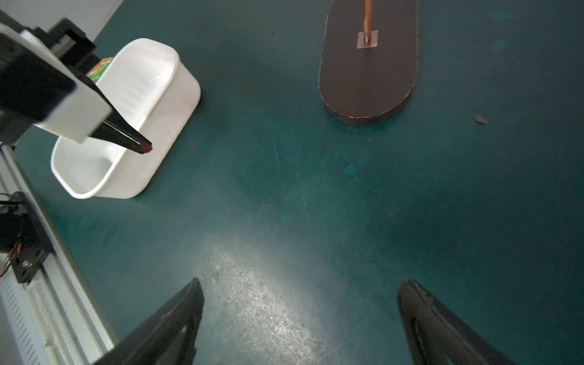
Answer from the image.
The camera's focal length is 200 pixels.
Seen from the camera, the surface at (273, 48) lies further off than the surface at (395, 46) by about 8.8 centimetres.
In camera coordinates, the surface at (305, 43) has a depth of 34.0 centimetres.
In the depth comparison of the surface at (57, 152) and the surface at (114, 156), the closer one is the surface at (57, 152).
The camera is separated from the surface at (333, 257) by 23.5 centimetres.
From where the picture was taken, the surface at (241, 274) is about 26.0 centimetres away.
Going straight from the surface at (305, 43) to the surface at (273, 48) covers 5.8 centimetres.
